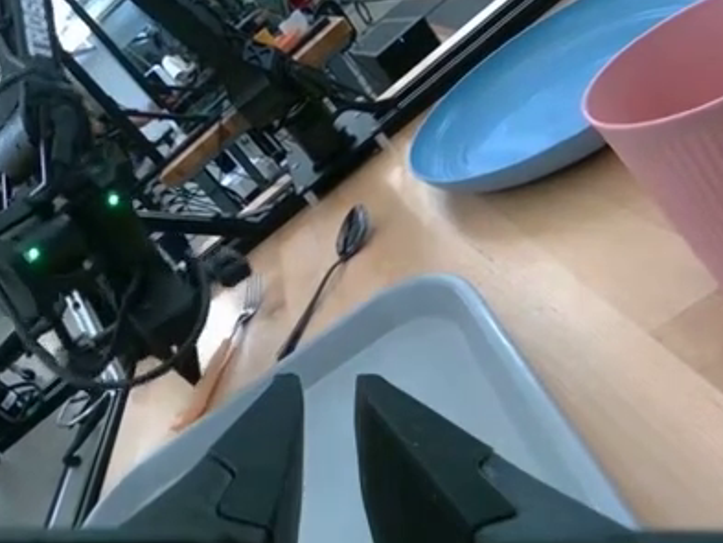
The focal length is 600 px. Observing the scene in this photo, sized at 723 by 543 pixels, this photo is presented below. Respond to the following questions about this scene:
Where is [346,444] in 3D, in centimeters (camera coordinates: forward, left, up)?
(35.7, 1.0, -10.4)

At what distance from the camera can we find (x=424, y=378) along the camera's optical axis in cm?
36.2

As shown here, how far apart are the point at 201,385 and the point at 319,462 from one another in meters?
0.236

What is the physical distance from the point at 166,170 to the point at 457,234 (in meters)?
1.851

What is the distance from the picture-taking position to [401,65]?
9.600 ft

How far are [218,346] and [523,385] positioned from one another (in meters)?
0.392

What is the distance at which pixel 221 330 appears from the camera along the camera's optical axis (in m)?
0.630

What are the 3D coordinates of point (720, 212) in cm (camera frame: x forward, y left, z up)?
(23.9, -13.0, 2.1)

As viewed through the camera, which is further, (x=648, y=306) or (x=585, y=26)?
(x=585, y=26)

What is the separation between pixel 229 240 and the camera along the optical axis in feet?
2.602

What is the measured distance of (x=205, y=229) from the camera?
771 mm

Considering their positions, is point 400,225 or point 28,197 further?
point 400,225

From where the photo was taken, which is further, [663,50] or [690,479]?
[663,50]

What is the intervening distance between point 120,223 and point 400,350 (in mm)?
236

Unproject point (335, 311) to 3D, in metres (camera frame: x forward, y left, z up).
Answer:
(0.501, 0.023, -0.034)

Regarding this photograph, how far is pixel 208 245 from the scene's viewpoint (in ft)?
2.669

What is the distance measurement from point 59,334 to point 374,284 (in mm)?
254

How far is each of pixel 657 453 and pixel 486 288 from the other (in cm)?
16.6

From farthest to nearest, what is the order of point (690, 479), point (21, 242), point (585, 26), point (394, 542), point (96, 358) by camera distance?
point (585, 26), point (96, 358), point (21, 242), point (690, 479), point (394, 542)

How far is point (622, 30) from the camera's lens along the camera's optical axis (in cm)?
54.2

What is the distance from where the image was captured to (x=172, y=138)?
7.817 ft

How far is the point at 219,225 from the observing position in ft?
2.557

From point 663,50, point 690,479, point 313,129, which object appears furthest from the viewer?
point 313,129
